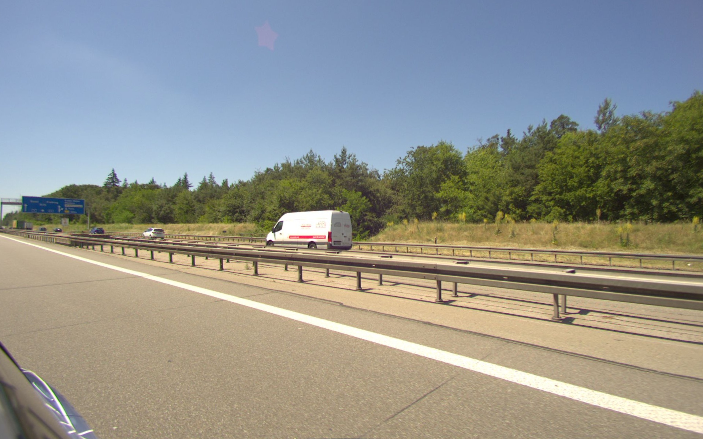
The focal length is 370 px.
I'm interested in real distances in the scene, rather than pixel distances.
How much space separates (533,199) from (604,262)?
20.9 metres

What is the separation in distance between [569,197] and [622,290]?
3340 cm

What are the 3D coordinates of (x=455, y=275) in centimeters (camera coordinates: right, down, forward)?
(192, 97, 638)

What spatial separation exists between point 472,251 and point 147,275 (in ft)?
67.2

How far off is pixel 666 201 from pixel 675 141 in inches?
192

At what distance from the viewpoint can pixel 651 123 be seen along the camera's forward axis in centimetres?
3247

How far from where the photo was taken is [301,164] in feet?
253

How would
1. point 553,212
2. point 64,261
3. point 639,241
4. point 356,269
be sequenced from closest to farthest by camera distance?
1. point 356,269
2. point 64,261
3. point 639,241
4. point 553,212

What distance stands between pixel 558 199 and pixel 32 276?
38.1 m

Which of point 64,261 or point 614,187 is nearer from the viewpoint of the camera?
point 64,261

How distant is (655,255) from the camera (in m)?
20.6

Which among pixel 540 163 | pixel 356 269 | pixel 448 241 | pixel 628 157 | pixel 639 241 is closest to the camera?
pixel 356 269

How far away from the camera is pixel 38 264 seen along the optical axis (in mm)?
15449

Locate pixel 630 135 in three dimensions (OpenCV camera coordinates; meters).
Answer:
(26.44, -7.49, 33.98)

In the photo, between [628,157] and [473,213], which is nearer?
[628,157]

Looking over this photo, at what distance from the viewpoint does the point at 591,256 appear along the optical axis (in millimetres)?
20585

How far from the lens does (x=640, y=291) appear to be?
4756 mm

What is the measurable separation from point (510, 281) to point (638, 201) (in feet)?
134

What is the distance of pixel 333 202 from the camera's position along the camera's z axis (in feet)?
197

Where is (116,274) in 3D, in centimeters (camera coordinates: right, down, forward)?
(-733, 176, 1165)

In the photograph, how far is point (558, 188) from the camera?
35.4 metres

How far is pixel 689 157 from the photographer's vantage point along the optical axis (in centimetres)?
3100
